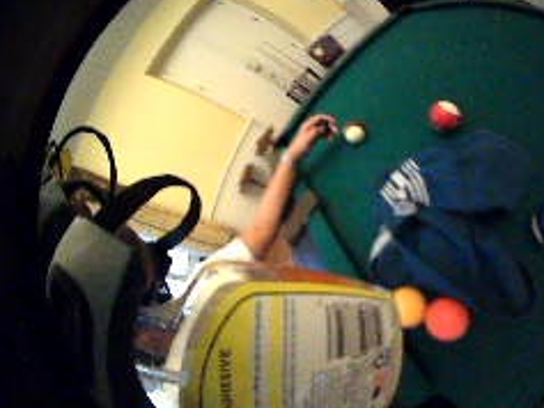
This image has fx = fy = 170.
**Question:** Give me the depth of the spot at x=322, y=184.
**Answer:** Depth: 19.3 inches.

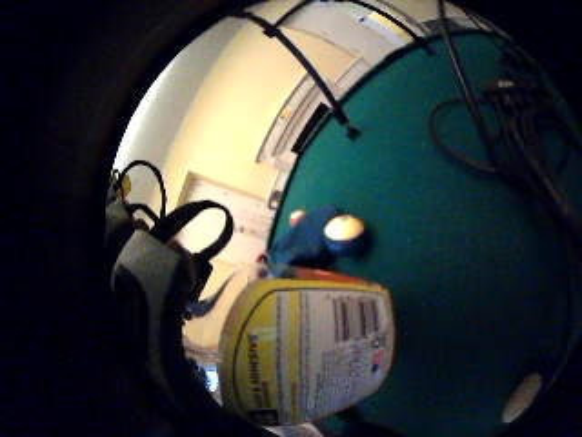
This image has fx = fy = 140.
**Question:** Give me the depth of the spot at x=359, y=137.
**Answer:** Depth: 12.8 inches.

